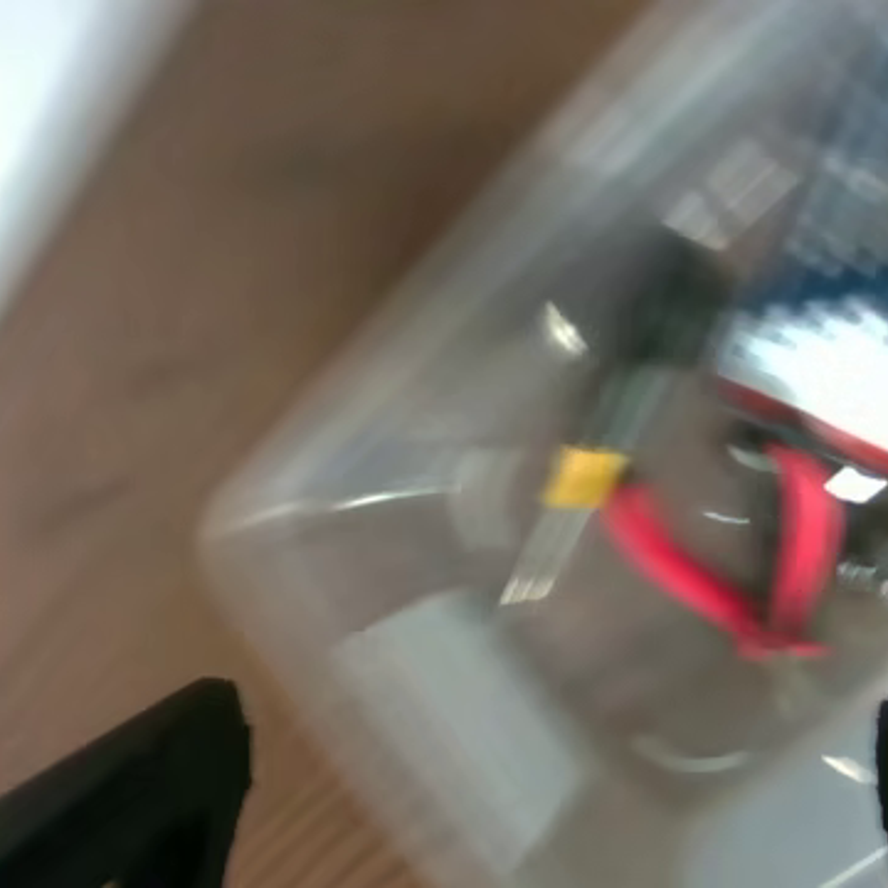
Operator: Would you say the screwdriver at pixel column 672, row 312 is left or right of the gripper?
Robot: right
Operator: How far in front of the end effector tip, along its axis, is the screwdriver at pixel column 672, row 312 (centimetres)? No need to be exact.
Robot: 20cm
